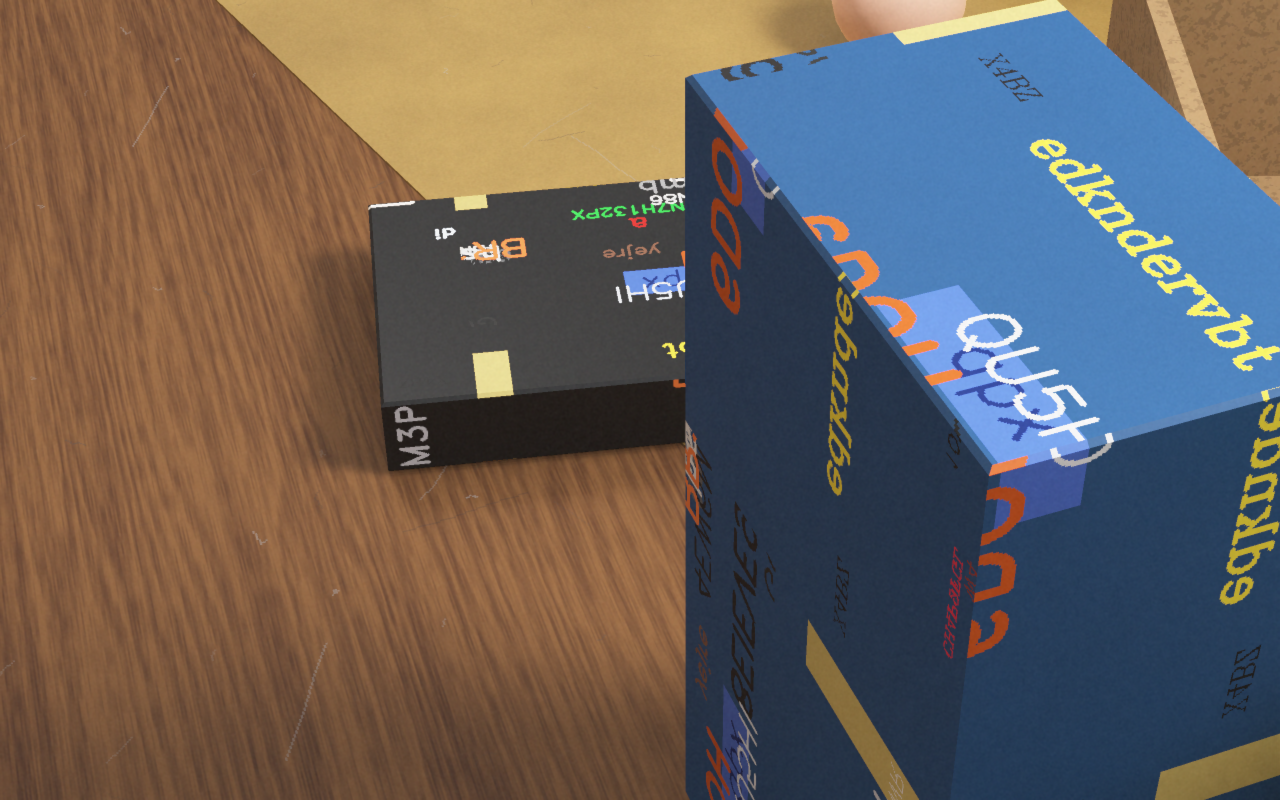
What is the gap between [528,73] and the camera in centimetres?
64.3

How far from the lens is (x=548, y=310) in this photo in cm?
51.8

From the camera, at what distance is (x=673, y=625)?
466mm

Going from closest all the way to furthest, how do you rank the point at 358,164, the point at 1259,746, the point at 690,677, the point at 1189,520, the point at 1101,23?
the point at 1189,520 < the point at 1259,746 < the point at 690,677 < the point at 358,164 < the point at 1101,23

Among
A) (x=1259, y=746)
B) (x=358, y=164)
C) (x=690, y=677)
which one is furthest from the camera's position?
(x=358, y=164)

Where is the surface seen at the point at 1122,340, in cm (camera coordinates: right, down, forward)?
(6.1, -0.8, 27.2)

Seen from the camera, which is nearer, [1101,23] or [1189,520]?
[1189,520]

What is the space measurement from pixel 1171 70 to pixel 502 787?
22.5 centimetres

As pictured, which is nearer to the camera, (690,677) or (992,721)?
(992,721)

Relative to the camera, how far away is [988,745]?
28.6 centimetres

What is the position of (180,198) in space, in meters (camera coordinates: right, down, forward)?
(-0.128, -0.056, 0.596)

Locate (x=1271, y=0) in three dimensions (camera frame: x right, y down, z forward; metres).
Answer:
(0.164, -0.104, 0.556)

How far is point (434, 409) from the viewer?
49.4cm

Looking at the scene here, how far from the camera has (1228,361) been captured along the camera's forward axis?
0.27 meters

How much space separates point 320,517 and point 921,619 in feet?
0.78

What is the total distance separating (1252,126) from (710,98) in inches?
12.08

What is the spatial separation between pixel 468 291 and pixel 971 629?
27.4 cm

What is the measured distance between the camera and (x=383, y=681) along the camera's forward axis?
17.90 inches

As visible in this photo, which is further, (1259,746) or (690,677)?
(690,677)

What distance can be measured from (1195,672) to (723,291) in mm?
91

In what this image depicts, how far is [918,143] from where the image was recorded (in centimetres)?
30.7

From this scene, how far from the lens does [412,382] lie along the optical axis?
19.58 inches

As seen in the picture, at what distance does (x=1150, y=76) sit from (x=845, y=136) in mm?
231
